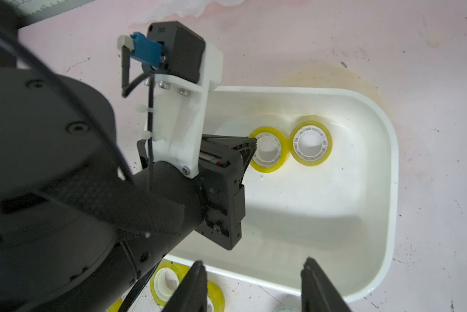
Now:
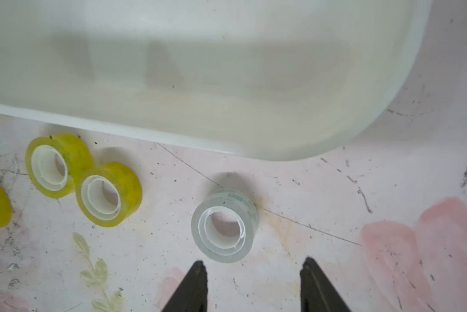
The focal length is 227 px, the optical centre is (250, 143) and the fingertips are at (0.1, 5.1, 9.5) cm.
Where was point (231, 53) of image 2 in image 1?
[290, 217]
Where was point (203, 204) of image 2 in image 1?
out of view
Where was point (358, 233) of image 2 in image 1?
out of view
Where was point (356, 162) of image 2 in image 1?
[376, 292]
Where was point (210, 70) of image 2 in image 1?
[276, 226]
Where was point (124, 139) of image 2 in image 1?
[215, 269]
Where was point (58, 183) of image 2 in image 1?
[169, 296]
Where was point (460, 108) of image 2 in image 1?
[437, 260]
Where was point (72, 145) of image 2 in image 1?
[183, 268]
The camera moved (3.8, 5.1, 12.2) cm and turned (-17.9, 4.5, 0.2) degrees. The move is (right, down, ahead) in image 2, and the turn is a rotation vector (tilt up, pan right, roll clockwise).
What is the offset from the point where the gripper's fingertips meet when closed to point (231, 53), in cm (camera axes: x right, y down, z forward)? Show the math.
Match in image 1: (290, 217)
Lens distortion: small, but non-square pixels can throw off triangulation
Depth ≈ 15.5 cm
Right of the camera ≈ -1.3 cm
Down from the camera ≈ -5.7 cm
Offset = (right, down, depth) − fingertips = (-1.3, -5.7, 15.5) − (0.1, 5.1, 9.5) = (-1.4, -10.8, 6.0) cm
Between the fingers? no
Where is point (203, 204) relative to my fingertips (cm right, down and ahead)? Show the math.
Match in image 1: out of view, so can't triangulate
Depth ≈ 16.4 cm
Right of the camera ≈ -3.4 cm
Down from the camera ≈ 4.2 cm
Offset = (right, down, depth) − fingertips = (-3.4, 4.2, 16.4) − (0.1, 5.1, 9.5) = (-3.5, -0.9, 6.9) cm
Between the fingers? no
